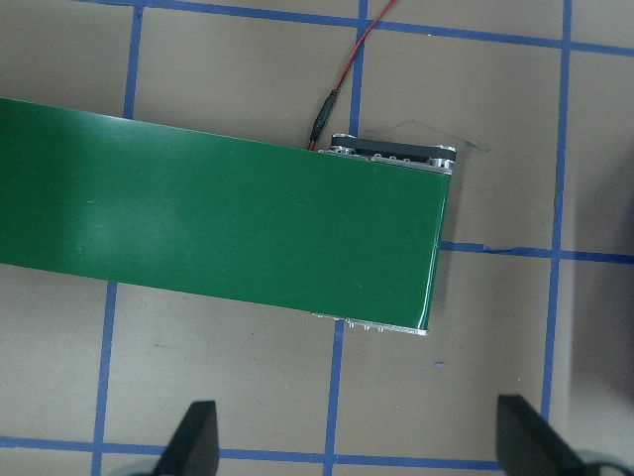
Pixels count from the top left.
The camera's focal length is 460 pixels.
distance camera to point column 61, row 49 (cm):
48.4
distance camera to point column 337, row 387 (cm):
49.5
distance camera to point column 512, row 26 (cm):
51.6
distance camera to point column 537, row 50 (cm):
51.8
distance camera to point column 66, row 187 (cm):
42.0
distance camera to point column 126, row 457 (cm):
48.1
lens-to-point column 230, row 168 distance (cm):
42.7
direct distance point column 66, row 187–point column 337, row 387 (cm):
33.4
